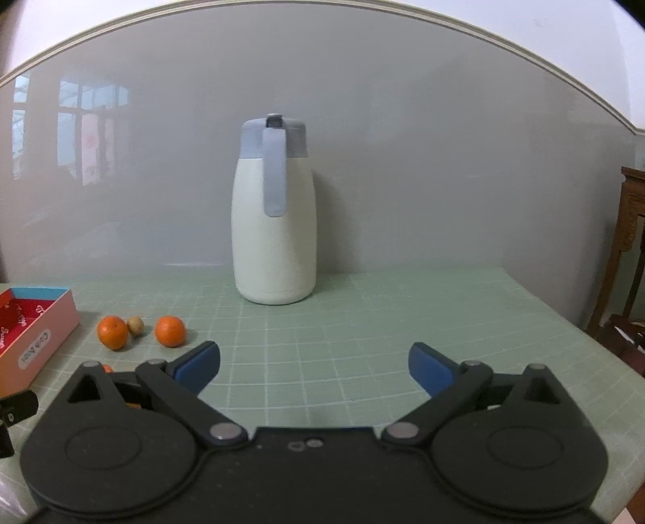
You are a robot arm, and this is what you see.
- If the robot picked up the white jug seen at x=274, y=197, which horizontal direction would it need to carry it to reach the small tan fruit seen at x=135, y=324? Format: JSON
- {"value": "left"}
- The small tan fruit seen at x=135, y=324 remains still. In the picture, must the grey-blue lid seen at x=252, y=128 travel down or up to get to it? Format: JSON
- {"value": "down"}
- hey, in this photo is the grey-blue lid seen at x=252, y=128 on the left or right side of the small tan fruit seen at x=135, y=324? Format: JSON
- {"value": "right"}
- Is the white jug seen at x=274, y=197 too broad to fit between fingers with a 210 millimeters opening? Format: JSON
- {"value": false}
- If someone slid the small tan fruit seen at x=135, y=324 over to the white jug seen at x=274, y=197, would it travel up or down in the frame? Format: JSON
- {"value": "up"}
